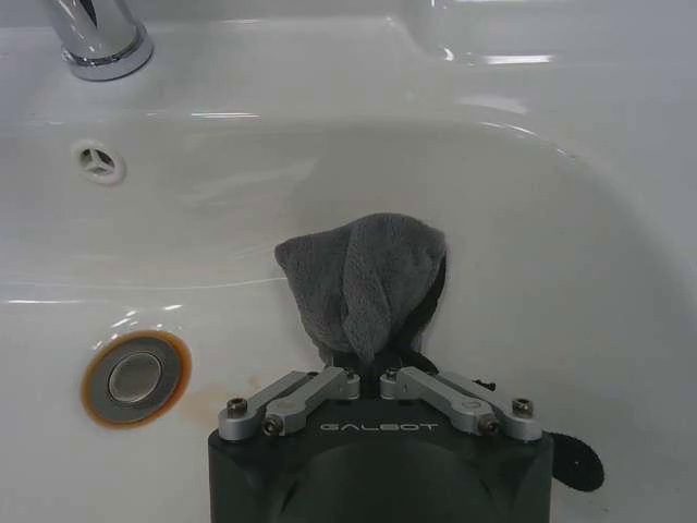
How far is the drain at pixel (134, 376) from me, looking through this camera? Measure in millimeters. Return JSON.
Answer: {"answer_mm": 274}
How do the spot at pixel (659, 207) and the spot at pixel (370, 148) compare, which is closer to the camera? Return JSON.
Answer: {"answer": "spot at pixel (659, 207)"}
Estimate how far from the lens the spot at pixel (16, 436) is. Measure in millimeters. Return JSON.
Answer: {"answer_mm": 254}
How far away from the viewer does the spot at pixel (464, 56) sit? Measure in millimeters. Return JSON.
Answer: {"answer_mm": 242}
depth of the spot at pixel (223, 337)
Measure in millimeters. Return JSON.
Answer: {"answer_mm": 280}
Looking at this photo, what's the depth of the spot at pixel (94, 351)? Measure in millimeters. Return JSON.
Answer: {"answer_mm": 281}
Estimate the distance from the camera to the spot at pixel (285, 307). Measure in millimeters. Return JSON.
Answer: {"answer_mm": 283}
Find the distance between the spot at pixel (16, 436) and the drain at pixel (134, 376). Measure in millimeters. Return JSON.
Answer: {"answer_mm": 72}
